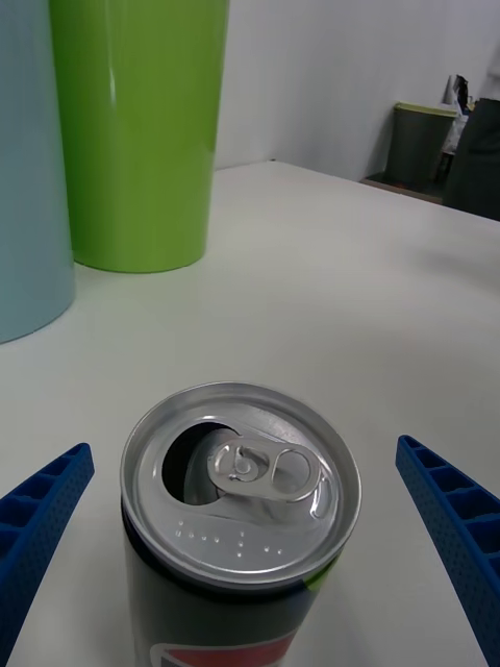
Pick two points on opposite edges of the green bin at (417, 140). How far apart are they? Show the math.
Actual size ≈ 16.7 cm
Edges: (391, 142), (440, 149)
Size in pixels = √((440 − 391)² + (149 − 142)²) = 49 px
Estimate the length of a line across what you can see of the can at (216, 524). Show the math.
Actual size ≈ 4.6 cm
Edges: (124, 524), (353, 524)
Size in pixels = 353 − 124 = 229 px
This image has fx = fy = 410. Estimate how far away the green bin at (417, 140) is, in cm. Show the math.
Depth = focal length × actual size / size in pixels = 410 × 16.7 / 49 = 139.7 cm
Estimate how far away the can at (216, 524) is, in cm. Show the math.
Depth = focal length × actual size / size in pixels = 410 × 4.6 / 229 = 8.2 cm
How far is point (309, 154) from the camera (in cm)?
101.6
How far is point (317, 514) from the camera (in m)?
0.084
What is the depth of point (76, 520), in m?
0.180
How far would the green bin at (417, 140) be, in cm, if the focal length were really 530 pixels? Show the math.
Depth = focal length × actual size / size in pixels = 530 × 16.7 / 49 = 180.6 cm
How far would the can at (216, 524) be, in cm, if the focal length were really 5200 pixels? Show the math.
Depth = focal length × actual size / size in pixels = 5200 × 4.6 / 229 = 104.5 cm
